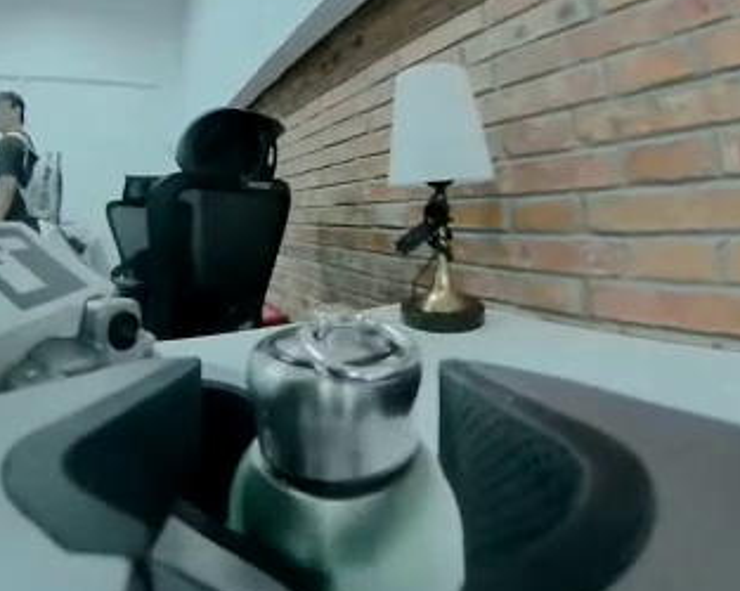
Camera-to-spot at pixel (102,173) range? Measure in metres. Reply in plain English.
Answer:
Looks like 2.48 metres.
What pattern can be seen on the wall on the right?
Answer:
It has rows of reddish-orange and tan bricks separated by mortar lines.
Depth of the lid at (339,410) from the viewer? Measure in metres. Reply in plain English.
Answer:
About 0.11 metres.
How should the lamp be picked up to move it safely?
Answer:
Hold it by the base or stem, not the shade.
Say which is more distant from the camera: the spot at pixel (62,140) or the spot at pixel (199,76). Reply in plain English.
Answer:
The spot at pixel (62,140), I'd say.
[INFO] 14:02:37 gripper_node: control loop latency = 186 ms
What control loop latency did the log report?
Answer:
186 ms
Check which of the spot at pixel (22,74) and the spot at pixel (343,31) is farther from the camera. Reply in plain English.
Answer:
It would be the spot at pixel (22,74).
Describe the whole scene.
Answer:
A green bottle with a shiny metal top sits between the dark jaws of a gripper over a white table. A lamp with a white shade stands farther back beside a brick wall. Behind the table are a black office chair and a person at the far left.
